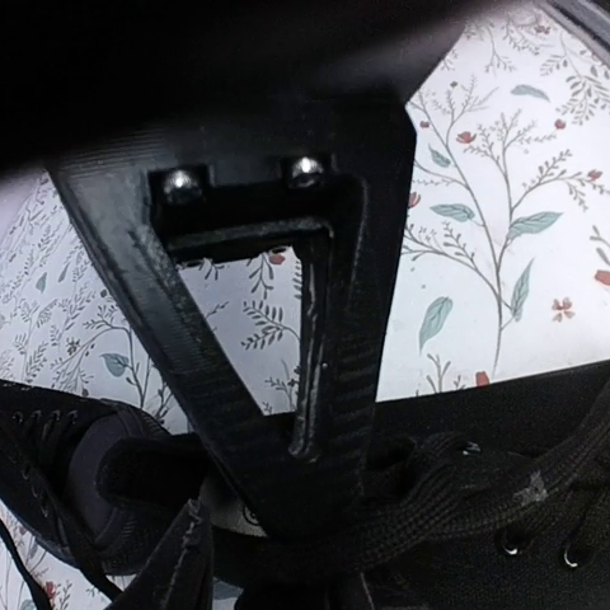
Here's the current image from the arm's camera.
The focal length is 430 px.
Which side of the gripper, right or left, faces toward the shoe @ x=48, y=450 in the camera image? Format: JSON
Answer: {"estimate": "left"}
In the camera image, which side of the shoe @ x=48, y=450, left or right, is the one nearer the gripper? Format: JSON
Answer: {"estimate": "right"}
